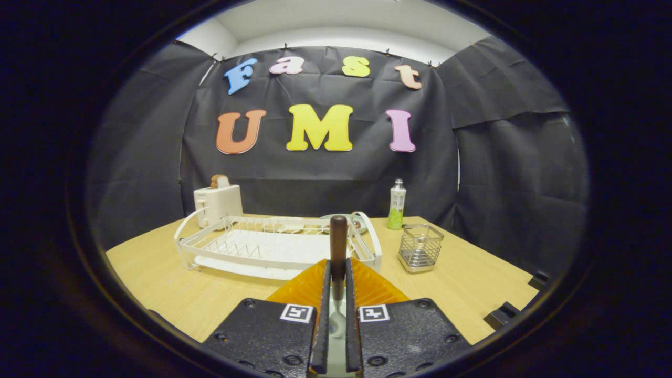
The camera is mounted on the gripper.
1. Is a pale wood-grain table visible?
yes
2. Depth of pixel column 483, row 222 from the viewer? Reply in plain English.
In this image, the depth of pixel column 483, row 222 is roughly 681 mm.
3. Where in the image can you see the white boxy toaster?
column 217, row 205
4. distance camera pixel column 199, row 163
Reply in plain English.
Pixel column 199, row 163 sits 747 mm from the camera.
